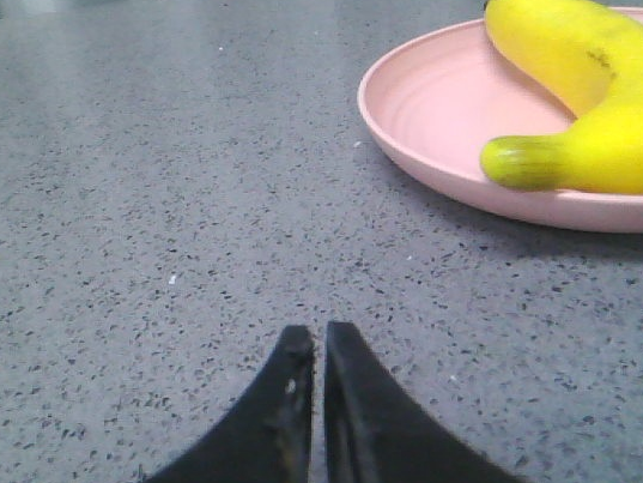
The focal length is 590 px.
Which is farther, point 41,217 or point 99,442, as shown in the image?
point 41,217

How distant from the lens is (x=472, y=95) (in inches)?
12.49

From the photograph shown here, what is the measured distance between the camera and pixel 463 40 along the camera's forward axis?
0.339m

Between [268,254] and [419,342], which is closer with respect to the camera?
[419,342]

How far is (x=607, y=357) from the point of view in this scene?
0.171 metres

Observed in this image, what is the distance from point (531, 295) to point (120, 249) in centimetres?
15.7

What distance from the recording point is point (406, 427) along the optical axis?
7.5 centimetres

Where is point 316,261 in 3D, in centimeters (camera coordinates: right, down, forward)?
(-0.2, 0.8, 22.0)

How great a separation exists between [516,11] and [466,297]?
0.559 ft

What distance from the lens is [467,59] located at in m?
0.337

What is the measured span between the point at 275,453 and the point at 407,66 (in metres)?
0.281

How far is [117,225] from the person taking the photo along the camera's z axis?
0.835 ft

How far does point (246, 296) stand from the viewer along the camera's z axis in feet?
0.682

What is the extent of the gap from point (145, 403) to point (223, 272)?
60 mm

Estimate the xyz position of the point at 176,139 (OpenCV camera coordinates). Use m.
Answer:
(-0.079, -0.056, 0.321)

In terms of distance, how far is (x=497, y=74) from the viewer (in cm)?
33.1

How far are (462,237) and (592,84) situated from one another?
88 millimetres

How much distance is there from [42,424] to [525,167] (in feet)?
0.525

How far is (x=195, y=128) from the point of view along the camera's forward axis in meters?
0.330

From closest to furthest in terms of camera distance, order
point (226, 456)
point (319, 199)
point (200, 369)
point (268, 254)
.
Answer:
point (226, 456) < point (200, 369) < point (268, 254) < point (319, 199)

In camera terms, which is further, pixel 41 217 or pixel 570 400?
pixel 41 217

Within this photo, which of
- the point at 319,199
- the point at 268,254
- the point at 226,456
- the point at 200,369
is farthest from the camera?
the point at 319,199

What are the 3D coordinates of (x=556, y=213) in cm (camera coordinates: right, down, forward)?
(7.6, -0.9, 19.4)
